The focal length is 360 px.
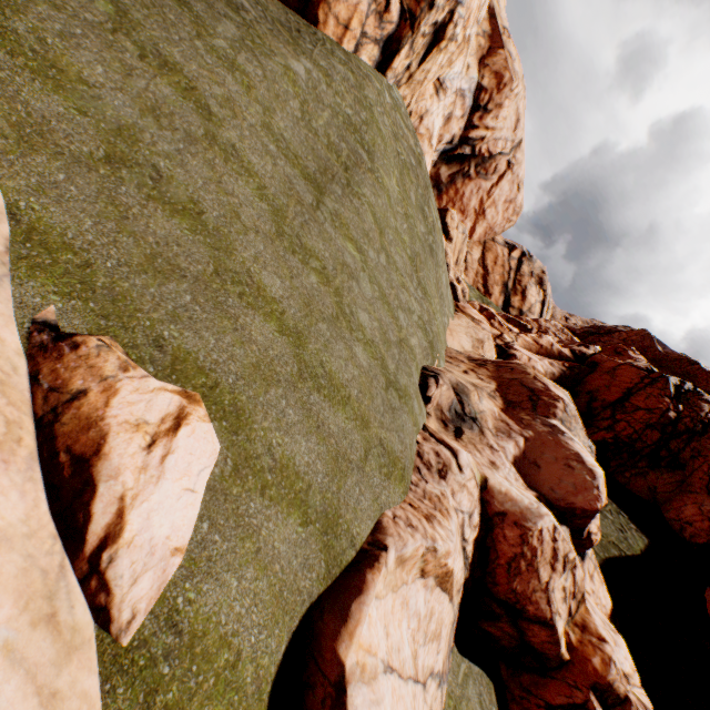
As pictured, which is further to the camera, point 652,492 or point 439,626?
point 652,492

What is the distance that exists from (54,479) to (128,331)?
2606 millimetres

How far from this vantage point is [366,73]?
20469 millimetres

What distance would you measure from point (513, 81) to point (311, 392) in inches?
1869

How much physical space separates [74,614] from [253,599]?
2.55m

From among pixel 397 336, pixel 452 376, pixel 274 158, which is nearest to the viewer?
pixel 274 158

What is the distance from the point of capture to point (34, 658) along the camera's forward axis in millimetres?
3703

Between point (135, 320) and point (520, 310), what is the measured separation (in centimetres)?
6014

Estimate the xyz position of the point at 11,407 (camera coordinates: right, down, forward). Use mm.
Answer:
(-4458, 684, 4609)

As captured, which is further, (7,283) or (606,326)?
(606,326)

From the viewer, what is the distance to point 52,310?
5.55 meters

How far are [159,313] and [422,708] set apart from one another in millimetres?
10584

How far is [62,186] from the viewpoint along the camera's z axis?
6508 millimetres

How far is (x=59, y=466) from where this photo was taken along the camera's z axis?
4.71m

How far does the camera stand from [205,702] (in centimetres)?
479

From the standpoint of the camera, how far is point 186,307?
722 cm

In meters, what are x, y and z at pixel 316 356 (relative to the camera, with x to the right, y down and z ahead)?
(-1.05, 0.05, 9.76)

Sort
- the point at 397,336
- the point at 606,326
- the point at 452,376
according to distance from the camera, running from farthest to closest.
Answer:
the point at 606,326 > the point at 452,376 > the point at 397,336

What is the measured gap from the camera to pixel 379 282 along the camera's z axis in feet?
49.1

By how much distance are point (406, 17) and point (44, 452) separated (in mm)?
27538

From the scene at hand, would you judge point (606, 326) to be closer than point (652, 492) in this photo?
No

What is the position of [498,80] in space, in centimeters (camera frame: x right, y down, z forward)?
(1572, -3004, 3884)

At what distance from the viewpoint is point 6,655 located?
350 centimetres
